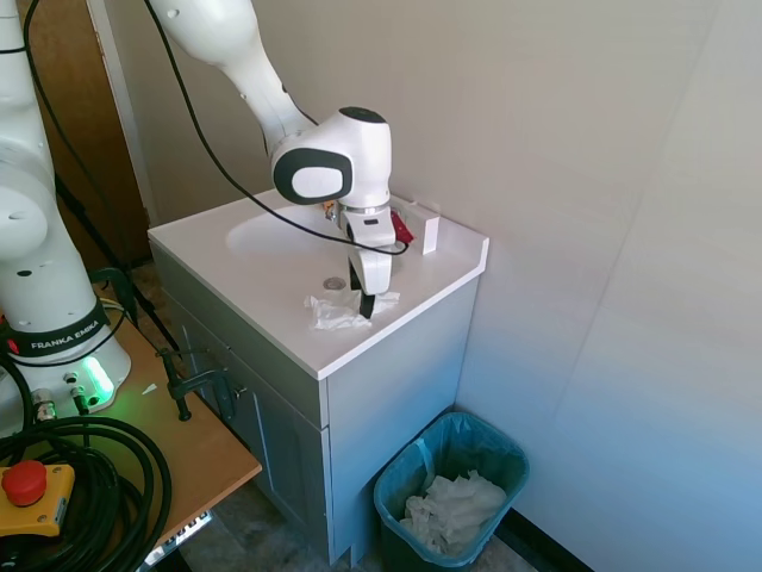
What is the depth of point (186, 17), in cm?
50.5
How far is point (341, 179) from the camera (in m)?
0.65
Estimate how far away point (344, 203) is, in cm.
70.5
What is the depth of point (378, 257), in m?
0.70
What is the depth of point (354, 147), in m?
0.65
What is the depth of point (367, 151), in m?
0.65
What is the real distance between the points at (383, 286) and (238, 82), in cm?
35.9
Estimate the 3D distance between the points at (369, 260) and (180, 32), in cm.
36.5
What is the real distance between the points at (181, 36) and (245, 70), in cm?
12.5
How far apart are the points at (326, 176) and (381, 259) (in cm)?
14.5
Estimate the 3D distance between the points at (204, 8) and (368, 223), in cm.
33.1
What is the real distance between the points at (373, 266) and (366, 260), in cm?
1.5
